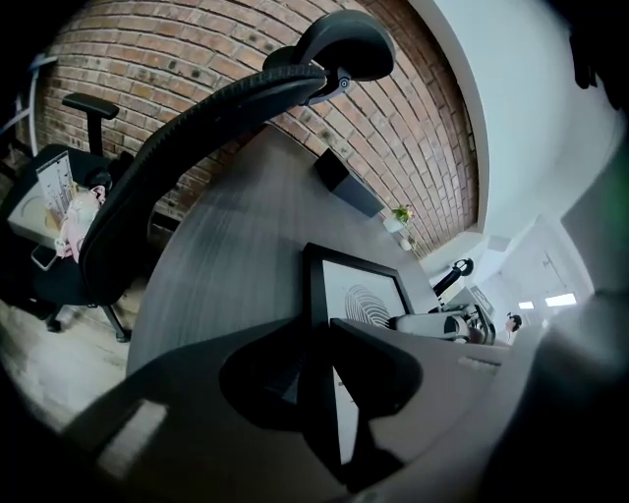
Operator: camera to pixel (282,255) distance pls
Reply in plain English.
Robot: The camera is 5.3 inches from pixel (282,255).
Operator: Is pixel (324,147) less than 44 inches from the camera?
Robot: Yes.
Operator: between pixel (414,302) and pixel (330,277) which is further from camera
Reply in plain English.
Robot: Pixel (414,302) sits farther back.
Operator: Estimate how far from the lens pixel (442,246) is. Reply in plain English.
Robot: Maybe 48.2 inches.
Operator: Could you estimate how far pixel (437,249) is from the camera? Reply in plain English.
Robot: It's about 49.5 inches away.
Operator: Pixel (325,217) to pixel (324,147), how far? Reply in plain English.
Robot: Estimated: 16.2 inches.
